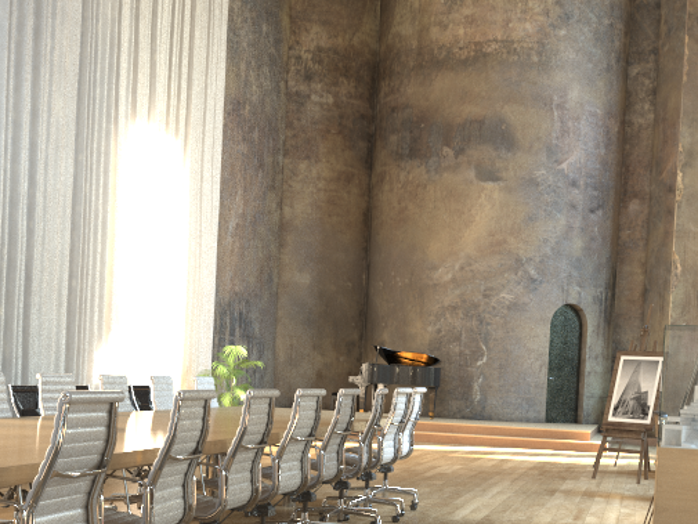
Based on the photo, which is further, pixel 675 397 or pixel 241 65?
pixel 675 397

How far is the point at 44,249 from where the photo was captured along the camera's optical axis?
14.4 metres

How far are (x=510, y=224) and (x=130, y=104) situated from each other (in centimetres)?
869

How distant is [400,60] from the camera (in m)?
24.4

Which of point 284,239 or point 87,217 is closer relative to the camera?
point 87,217

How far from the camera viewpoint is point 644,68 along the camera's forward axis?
24512 millimetres

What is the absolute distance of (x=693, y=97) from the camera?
16.0 meters

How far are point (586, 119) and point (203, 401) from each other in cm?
1931

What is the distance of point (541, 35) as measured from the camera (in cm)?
2325

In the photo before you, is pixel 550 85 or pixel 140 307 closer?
pixel 140 307

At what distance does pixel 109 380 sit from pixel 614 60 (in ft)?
57.2

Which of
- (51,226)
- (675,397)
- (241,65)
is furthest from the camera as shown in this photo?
(675,397)

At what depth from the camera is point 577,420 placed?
23294mm

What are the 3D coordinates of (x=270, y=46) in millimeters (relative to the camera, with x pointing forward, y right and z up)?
(23292, -1466, 3962)

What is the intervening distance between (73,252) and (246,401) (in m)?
9.99

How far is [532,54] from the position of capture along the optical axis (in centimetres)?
2321

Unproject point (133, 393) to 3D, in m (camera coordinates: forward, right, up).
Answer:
(15.07, -2.69, -1.64)

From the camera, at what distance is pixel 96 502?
4263 millimetres

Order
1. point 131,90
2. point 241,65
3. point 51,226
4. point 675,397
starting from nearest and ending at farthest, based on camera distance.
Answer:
1. point 51,226
2. point 131,90
3. point 241,65
4. point 675,397

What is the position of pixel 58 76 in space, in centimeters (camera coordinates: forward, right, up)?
(1480, -344, 217)

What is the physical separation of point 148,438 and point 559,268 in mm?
17994

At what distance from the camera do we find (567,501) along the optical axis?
11334 mm

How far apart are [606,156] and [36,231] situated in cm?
1301
